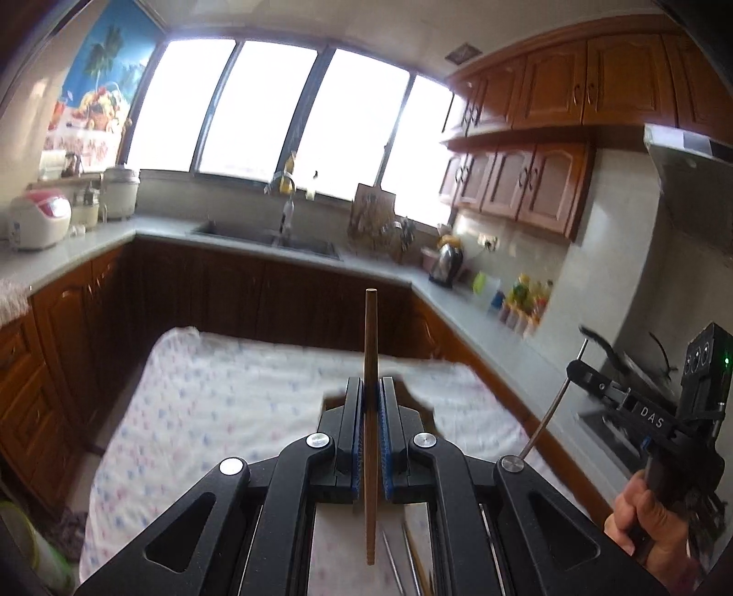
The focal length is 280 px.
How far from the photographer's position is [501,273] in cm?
153.4

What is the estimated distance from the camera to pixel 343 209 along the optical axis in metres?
1.769

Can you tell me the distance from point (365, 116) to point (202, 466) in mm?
2093

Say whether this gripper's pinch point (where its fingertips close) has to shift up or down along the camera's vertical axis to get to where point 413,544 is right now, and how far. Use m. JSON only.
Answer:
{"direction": "down", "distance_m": 0.272}

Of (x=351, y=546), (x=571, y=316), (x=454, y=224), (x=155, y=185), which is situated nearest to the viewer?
(x=351, y=546)

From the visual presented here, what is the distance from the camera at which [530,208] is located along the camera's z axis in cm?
102.7

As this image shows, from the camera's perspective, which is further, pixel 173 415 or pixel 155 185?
pixel 155 185

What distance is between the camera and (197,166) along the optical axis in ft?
4.837

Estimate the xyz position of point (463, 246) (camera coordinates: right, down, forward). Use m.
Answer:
(0.669, -0.488, 1.924)

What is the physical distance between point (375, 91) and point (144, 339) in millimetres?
2177

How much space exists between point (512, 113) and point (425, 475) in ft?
4.889

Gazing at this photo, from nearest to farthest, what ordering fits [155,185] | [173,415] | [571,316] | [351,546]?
1. [351,546]
2. [173,415]
3. [571,316]
4. [155,185]

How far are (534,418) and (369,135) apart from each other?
75.94 inches

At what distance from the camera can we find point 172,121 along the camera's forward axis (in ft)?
4.130

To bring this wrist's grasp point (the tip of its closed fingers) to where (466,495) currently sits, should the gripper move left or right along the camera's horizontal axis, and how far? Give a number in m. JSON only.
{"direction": "right", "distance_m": 0.023}

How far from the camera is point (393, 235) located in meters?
1.681

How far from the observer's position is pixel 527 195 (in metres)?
1.039

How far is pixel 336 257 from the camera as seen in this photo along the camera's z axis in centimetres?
142.6

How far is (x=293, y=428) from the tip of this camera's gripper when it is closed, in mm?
352

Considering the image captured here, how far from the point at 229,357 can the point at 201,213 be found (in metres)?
1.492

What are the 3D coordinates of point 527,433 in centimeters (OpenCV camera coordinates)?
(41.6, 32.0, 61.9)

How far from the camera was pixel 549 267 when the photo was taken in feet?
3.914

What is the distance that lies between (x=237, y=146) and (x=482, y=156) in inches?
62.46

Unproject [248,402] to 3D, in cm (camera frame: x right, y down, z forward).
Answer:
(-21.4, 15.3, 44.0)

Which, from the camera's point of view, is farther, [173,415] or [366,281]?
[366,281]

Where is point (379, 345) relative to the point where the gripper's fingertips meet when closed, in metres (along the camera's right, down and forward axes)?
(0.043, 0.138, 1.408)

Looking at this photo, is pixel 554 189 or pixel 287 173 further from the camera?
pixel 287 173
